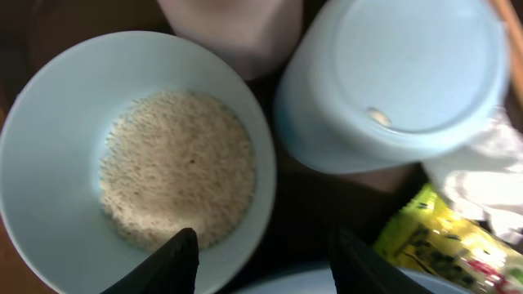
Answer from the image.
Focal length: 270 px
Question: Judging sizes from this photo as if everything were the same distance away, would you overestimate or underestimate the size of the foil wrapper at (433, 237) relative to the light-blue cup at (392, 74)?
Answer: underestimate

Question: If this shot were printed on clear film and looked at from the front, would the white cup at (233, 33) appear on the right or left of the light-blue cup at (392, 74)?
Answer: left

Question: If the gripper was sweeping rightward in the camera view to line up with the foil wrapper at (433, 237) and stopped now, which describes its error, stopped short or overshot?
Answer: stopped short

Question: Picture this frame reflected across its vertical center line. On which side of the white cup at (233, 33), left or right, does the foil wrapper at (433, 237) land?
Answer: left

Question: Which of the light-blue cup at (392, 74) or the foil wrapper at (433, 237) sits with a smaller gap to the image's lower border?
Answer: the foil wrapper

Question: Plotting raw top-origin pixel (x, y) centers on a standard y-up chart, which point sits nearer the chart's bottom, the foil wrapper at (433, 237) or the light-blue cup at (392, 74)?
Answer: the light-blue cup

